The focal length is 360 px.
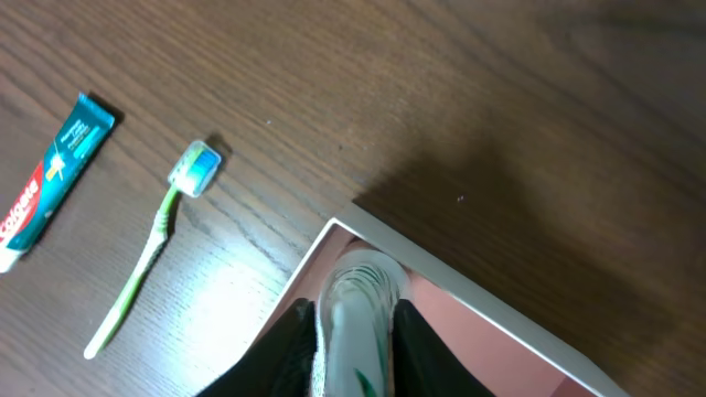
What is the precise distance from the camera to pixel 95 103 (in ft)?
0.859

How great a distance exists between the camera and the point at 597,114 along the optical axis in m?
0.229

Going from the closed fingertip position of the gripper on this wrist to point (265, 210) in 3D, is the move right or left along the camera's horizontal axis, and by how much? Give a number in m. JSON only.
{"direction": "left", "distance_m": 0.060}

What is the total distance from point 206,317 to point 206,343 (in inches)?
0.81

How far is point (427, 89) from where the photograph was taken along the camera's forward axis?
238 millimetres

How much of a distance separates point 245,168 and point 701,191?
0.300 m

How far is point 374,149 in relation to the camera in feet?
0.801

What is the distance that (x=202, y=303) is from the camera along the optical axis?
0.867ft

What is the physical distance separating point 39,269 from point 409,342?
32.5 centimetres

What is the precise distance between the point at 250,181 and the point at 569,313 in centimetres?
23.7

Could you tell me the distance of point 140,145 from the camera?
0.855 feet

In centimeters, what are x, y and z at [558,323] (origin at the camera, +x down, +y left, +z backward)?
(8.6, -14.2, -24.0)

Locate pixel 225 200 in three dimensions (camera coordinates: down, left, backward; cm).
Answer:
(0.2, 8.9, -25.7)

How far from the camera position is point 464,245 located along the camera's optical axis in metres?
0.243

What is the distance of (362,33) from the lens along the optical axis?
0.787 feet

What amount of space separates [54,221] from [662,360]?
445mm

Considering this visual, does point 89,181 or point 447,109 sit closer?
point 447,109

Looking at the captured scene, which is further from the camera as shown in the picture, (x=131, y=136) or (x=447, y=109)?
(x=131, y=136)

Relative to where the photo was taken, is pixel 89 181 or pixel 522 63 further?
pixel 89 181

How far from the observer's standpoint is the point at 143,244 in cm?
26.6

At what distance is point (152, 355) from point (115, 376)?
1.45 inches

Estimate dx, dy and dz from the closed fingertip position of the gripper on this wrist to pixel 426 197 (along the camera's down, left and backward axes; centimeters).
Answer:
(-3.4, -5.2, -14.9)

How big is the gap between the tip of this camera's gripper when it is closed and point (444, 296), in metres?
0.167

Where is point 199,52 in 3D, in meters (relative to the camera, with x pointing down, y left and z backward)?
(-0.102, 0.107, -0.252)

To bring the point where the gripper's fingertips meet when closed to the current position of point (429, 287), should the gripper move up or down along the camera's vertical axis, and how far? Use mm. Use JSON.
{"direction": "down", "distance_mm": 27}
